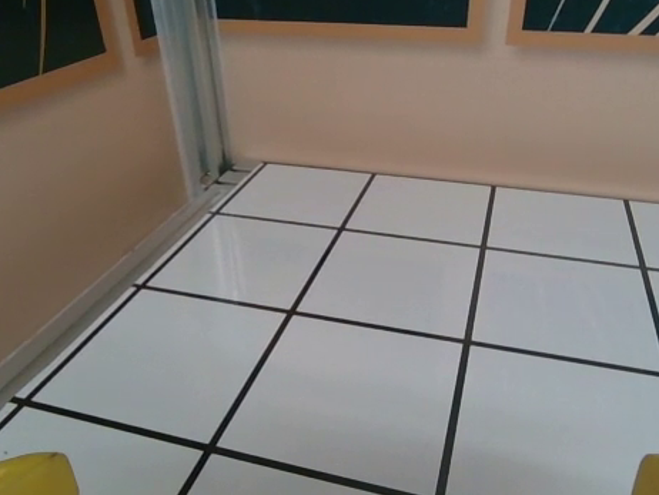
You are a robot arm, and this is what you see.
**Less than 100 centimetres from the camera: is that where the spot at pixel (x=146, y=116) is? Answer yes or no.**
Yes

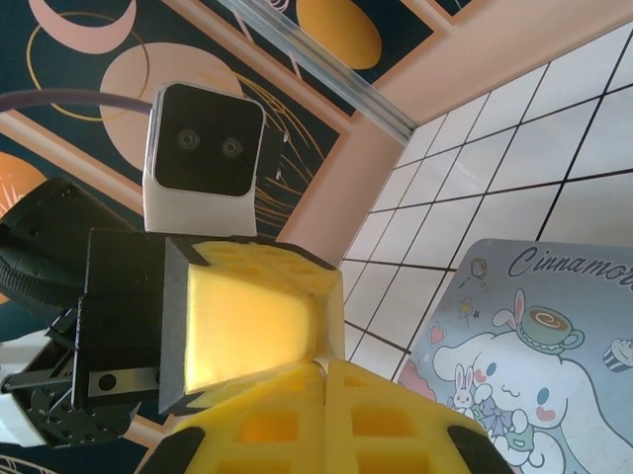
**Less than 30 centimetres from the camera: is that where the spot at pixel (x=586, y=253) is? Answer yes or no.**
Yes

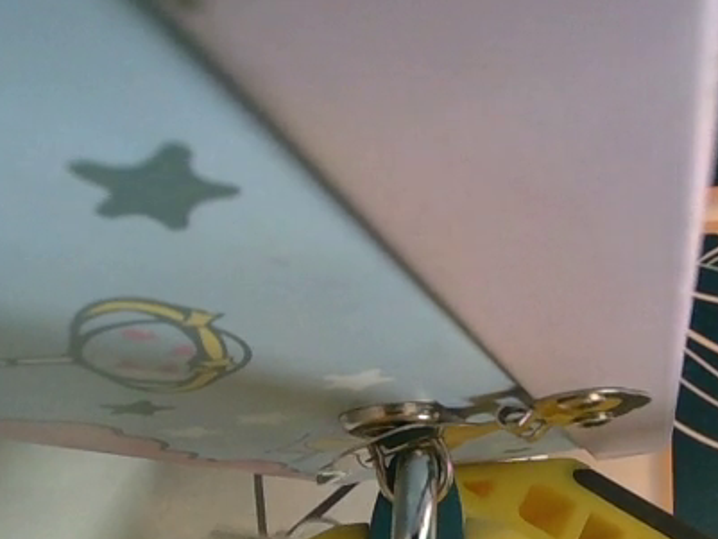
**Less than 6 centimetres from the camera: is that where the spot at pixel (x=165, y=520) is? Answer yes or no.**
No

